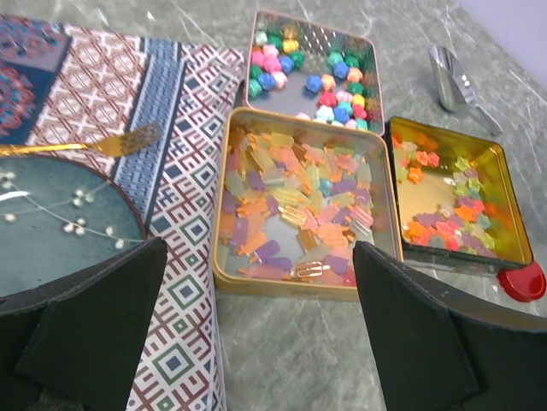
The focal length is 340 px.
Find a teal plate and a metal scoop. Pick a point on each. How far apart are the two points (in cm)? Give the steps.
Teal plate: pixel (60, 223), depth: about 30.0 cm
Metal scoop: pixel (453, 78), depth: about 51.0 cm
Gap across the image: about 51.7 cm
Depth gap = 51.0 - 30.0 = 21.0 cm
Distance = sqrt(gap across the image^2 + depth gap^2) = sqrt(51.7^2 + 21.0^2) = 55.8 cm
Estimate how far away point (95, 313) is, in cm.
9.1
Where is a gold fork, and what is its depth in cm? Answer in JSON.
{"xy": [93, 146], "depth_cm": 34.6}
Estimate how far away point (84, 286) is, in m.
0.089
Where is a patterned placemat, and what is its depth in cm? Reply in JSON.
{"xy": [179, 128], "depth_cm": 38.4}
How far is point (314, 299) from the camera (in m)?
0.342
